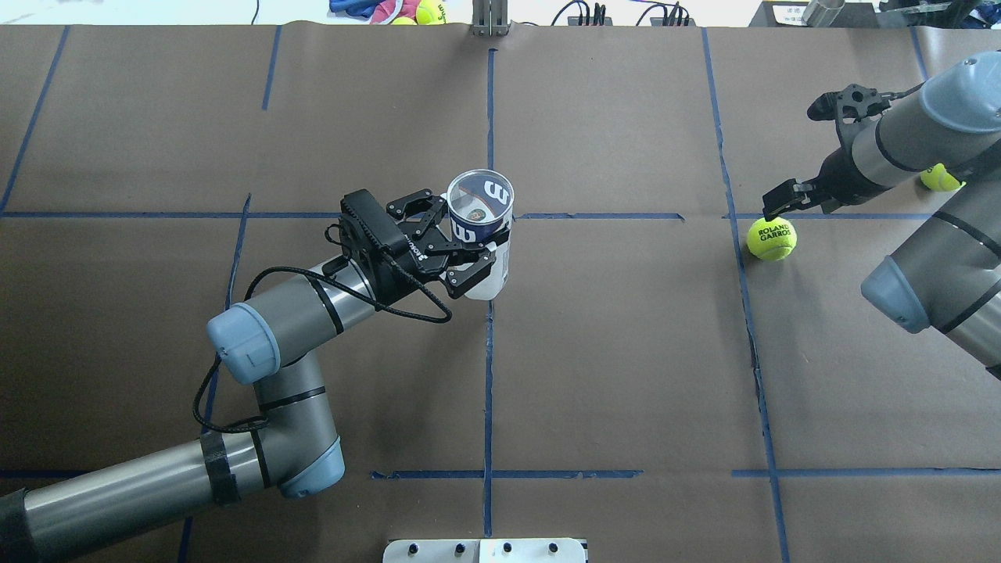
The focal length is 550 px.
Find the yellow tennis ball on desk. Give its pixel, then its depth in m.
(427, 12), 1.114 m
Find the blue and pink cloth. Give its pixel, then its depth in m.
(379, 10), 1.171 m
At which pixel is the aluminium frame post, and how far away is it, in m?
(490, 17), 0.992 m
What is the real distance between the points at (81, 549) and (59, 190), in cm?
64.9
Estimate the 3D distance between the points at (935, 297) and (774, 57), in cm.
64.7
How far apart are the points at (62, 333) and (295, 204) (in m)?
0.389
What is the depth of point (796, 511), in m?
0.742
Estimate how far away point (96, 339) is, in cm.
81.9
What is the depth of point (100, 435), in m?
0.765
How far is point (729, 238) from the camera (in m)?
0.889
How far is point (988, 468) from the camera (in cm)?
76.5
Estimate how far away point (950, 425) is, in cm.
78.7
